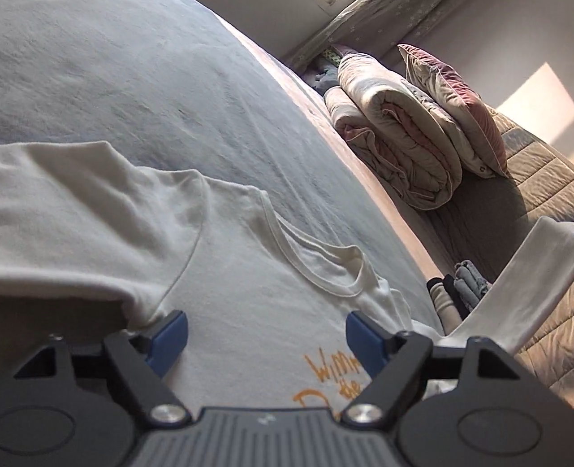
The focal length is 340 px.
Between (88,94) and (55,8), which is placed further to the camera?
(55,8)

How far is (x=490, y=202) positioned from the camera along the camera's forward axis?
1.11 meters

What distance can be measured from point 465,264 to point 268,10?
7.205ft

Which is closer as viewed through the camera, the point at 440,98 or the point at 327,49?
the point at 440,98

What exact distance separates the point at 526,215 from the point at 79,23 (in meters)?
1.33

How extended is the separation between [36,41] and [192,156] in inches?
7.84

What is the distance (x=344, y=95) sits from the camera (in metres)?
1.20

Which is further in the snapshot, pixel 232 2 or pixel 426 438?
pixel 232 2

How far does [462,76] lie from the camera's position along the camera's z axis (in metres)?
1.71

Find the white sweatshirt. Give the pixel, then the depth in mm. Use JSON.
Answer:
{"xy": [198, 263], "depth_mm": 207}

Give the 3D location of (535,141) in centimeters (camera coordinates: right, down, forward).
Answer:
(107.7, -39.3, 110.9)

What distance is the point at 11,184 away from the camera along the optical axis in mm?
129

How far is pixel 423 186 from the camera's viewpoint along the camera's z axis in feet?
3.69

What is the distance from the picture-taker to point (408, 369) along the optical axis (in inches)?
3.14

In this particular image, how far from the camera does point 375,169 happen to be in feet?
3.46

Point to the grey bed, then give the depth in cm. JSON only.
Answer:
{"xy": [70, 55], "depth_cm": 23.4}

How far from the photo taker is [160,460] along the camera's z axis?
4.5cm

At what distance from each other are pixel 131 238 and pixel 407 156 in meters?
1.05

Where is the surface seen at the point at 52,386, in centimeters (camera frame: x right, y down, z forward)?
(-5.3, 3.5, 5.7)
